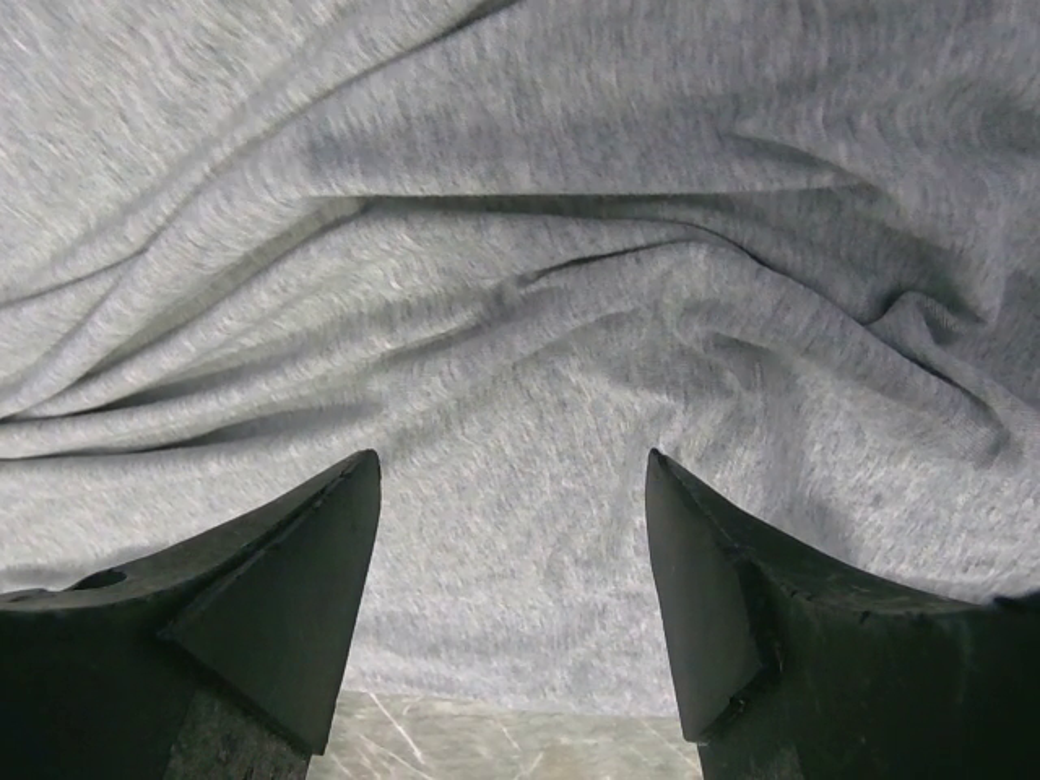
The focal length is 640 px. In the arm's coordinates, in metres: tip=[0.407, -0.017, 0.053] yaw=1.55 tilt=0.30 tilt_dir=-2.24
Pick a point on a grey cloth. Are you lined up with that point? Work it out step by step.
Grey cloth: at (511, 247)
Spot straight below the gripper: (547, 366)
Offset right in the image ~ -0.009 m
Offset up in the image ~ 0.036 m
Image right, in the arm's axes = (cos(yaw), sin(yaw)) = (cos(1.55), sin(1.55)) = (0.021, 1.000)
Image up, in the arm's axes = (-sin(yaw), cos(yaw)) = (-1.000, 0.021)
Move = offset right * image right + offset up * image up = -0.009 * (0.021, 1.000) + 0.036 * (-1.000, 0.021) = (-0.036, -0.008) m
Target = tip + move = (0.407, -0.017) + (-0.036, -0.008) = (0.371, -0.025) m
Length of the move = sqrt((-0.036)**2 + (-0.008)**2) = 0.037 m
Lined up (within 0.02 m)? 0.037 >= 0.02, so no
